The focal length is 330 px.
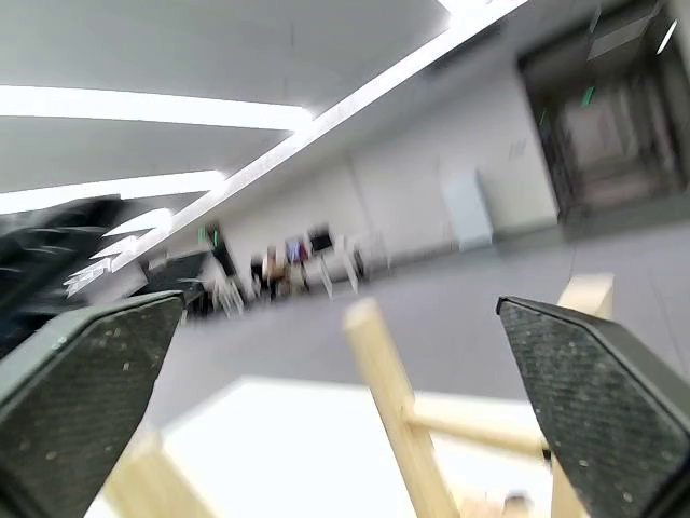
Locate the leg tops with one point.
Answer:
(394,422)

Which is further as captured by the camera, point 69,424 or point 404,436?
point 404,436

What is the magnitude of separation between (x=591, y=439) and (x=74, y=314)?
0.341 ft

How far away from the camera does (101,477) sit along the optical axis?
6.3 cm

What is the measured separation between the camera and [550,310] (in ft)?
0.248

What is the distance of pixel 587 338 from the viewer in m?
0.063

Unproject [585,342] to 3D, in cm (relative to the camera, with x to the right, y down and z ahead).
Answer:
(4.7, 1.2, 6.4)

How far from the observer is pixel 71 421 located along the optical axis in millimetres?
57

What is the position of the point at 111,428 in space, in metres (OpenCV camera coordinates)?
(-0.047, 0.030, 0.066)

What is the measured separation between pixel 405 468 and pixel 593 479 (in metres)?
0.183

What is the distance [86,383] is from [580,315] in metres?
0.099

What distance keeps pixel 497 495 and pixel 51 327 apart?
1.292 feet

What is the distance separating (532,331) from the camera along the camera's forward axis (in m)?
0.081

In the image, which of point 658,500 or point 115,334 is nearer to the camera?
point 658,500

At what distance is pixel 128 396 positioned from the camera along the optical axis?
0.071 metres

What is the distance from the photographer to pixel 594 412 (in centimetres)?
6.1

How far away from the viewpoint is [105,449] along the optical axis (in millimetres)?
64

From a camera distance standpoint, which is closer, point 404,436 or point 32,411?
point 32,411
